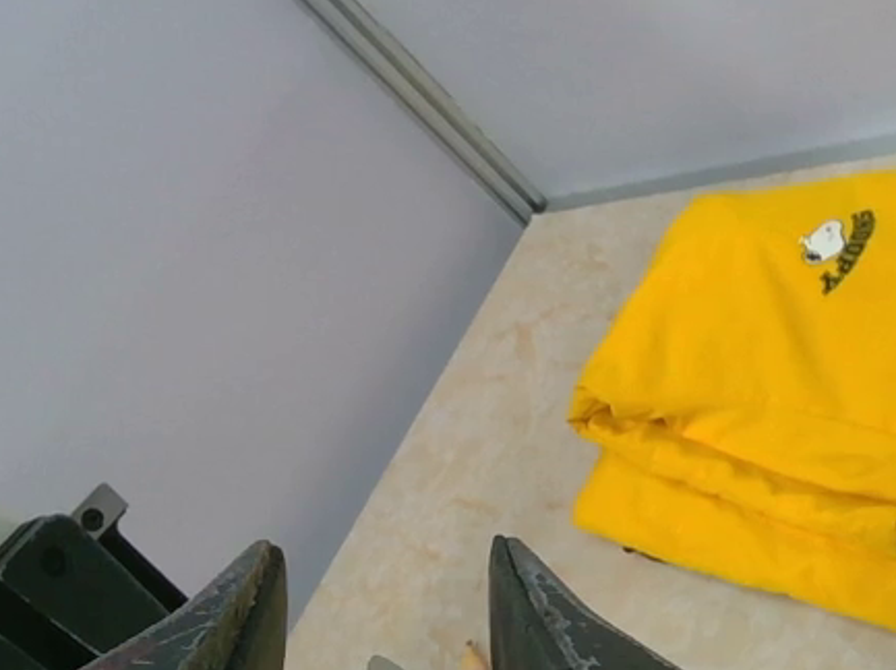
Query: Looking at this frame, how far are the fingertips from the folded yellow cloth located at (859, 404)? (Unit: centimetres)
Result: I estimate 41.2 cm.
